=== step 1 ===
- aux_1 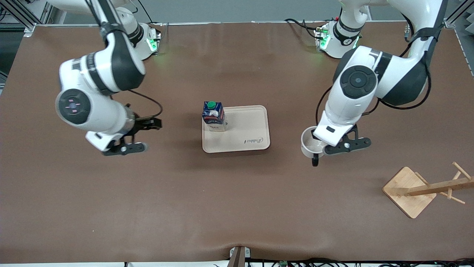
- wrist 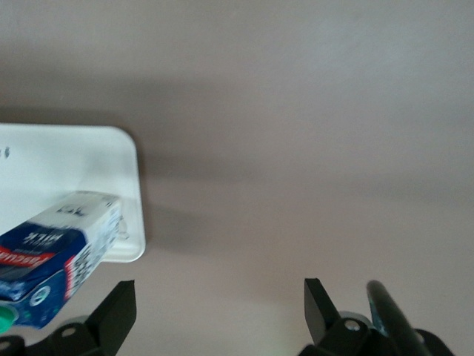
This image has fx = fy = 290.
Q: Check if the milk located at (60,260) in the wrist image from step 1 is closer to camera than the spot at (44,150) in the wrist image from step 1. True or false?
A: True
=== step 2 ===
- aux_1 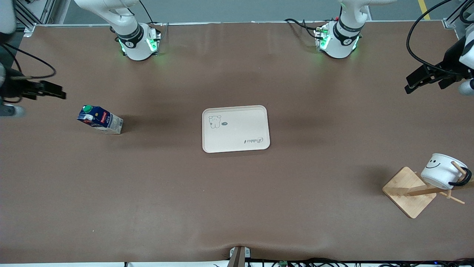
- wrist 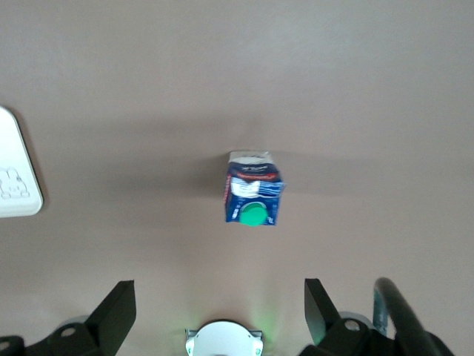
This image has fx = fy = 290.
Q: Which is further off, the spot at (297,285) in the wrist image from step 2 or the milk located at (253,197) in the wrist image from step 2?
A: It would be the spot at (297,285) in the wrist image from step 2.
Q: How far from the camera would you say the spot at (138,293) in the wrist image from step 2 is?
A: The depth is 660 mm.
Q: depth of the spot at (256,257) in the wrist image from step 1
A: The depth is 462 mm.
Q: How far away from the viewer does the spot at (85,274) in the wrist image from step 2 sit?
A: 646 mm or so.
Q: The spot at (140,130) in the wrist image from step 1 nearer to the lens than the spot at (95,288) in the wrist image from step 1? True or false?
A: True
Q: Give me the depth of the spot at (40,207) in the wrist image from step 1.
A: It's about 440 mm away.
